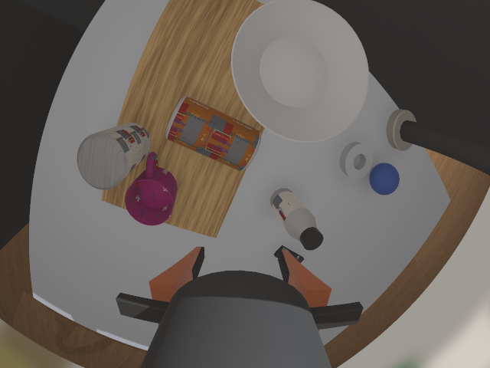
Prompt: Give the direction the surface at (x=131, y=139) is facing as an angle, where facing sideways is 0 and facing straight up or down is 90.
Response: 0 degrees

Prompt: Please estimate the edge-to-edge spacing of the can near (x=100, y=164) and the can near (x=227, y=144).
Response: 33 mm

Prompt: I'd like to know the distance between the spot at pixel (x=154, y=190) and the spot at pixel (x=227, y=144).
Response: 155 mm

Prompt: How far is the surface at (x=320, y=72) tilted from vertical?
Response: 90 degrees

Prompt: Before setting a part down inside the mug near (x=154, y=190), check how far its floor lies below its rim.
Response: 54 mm

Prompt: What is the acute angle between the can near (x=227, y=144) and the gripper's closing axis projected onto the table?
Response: 25 degrees

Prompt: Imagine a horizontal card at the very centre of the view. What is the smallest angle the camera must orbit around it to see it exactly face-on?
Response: 23 degrees

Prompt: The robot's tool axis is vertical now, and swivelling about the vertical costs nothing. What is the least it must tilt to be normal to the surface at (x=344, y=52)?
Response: 46 degrees

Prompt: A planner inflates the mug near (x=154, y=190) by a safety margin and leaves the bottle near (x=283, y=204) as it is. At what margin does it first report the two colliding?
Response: 164 mm

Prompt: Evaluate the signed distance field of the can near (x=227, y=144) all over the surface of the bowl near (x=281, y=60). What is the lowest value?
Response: 14 mm

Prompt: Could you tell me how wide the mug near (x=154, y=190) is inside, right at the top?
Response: 71 mm

